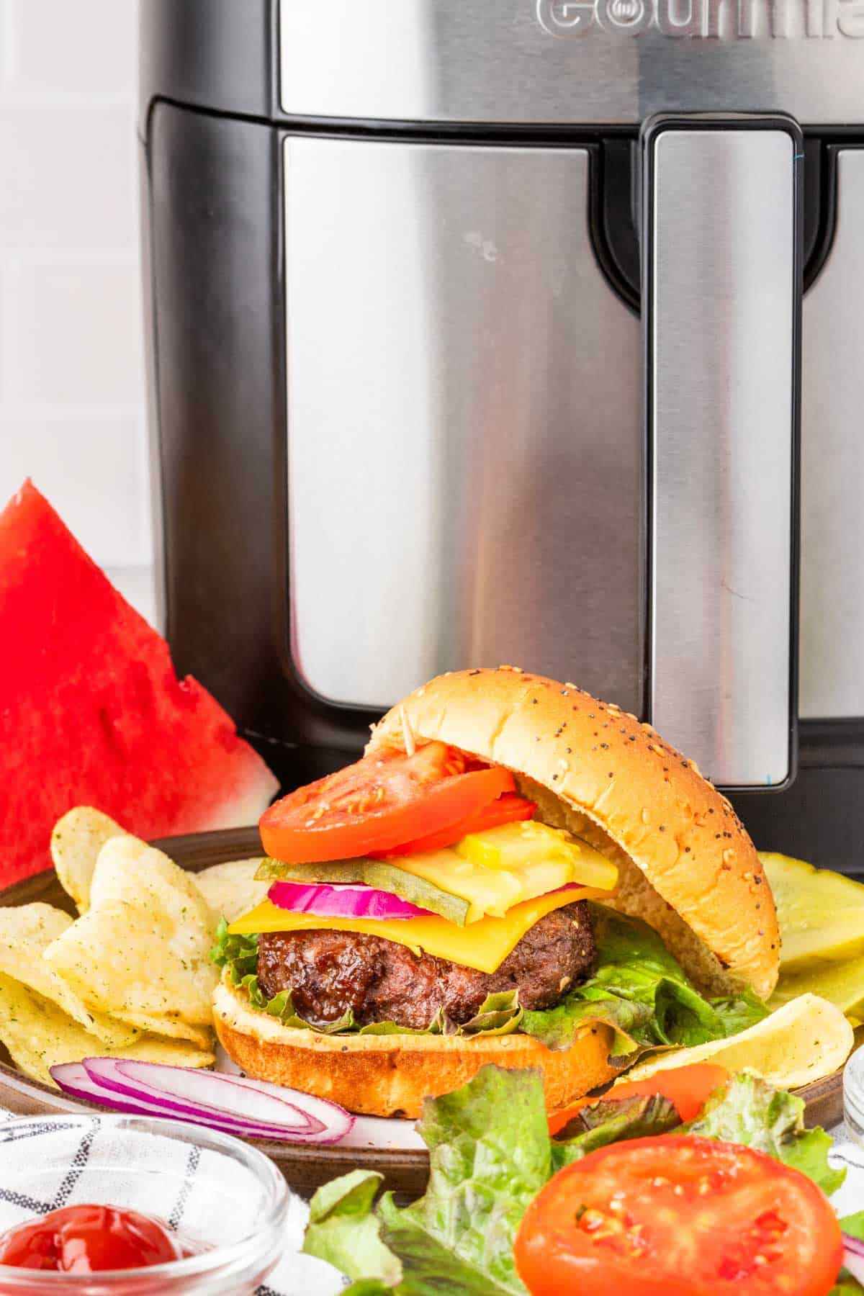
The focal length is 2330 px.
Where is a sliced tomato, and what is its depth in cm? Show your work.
Location: (379, 805)
Endpoints: (262, 836), (508, 771)
Span in pixels = √((508 − 262)² + (836 − 771)²) = 254 px
True span ≈ 6.7 cm
Distance = focal length × true span / span in pixels = 2330 × 6.7 / 254 = 61.5 cm
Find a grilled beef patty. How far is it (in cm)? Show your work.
Location: (424, 976)
Endpoints: (261, 981), (592, 963)
Span in pixels = √((592 − 261)² + (981 − 963)²) = 331 px
True span ≈ 8.7 cm
Distance = focal length × true span / span in pixels = 2330 × 8.7 / 331 = 61.2 cm
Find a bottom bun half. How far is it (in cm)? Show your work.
Location: (397, 1062)
Endpoints: (222, 1042), (614, 1073)
Span in pixels = √((614 − 222)² + (1073 − 1042)²) = 393 px
True span ≈ 10.1 cm
Distance = focal length × true span / span in pixels = 2330 × 10.1 / 393 = 59.9 cm
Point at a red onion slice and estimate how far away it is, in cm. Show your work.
Location: (205, 1099)
Endpoints: (52, 1071), (350, 1125)
Span in pixels = √((350 − 52)² + (1125 − 1071)²) = 303 px
True span ≈ 7.2 cm
Distance = focal length × true span / span in pixels = 2330 × 7.2 / 303 = 55.4 cm
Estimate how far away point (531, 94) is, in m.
0.64
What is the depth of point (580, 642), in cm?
67.8
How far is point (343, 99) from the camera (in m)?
0.65
